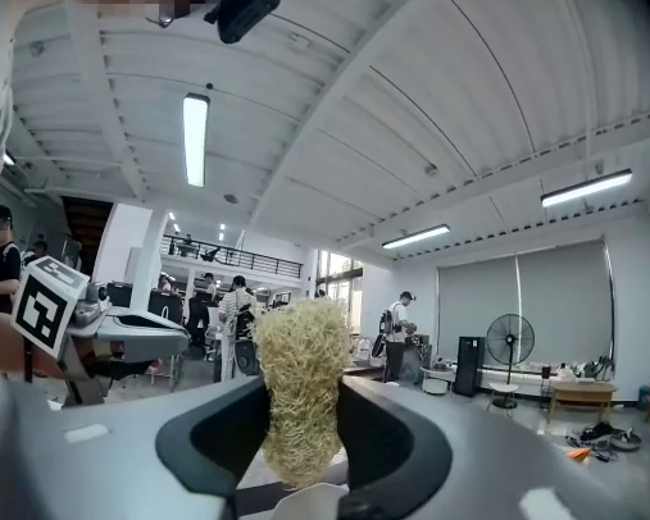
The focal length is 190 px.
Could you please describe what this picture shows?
A gripper holds a pale yellow, fibrous bundle in a large indoor workspace with a white ceiling, several people and a black fan in the background.
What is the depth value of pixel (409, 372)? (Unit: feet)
11.2
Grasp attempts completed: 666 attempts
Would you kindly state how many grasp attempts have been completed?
666 attempts
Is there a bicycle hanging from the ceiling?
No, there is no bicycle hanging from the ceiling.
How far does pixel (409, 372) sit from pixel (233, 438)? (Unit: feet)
14.4
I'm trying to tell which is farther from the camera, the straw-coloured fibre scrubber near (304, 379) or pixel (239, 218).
pixel (239, 218)
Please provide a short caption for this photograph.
Gripper holding a fibrous bundle indoors
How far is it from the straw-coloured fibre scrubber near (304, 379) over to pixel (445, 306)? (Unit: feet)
14.9
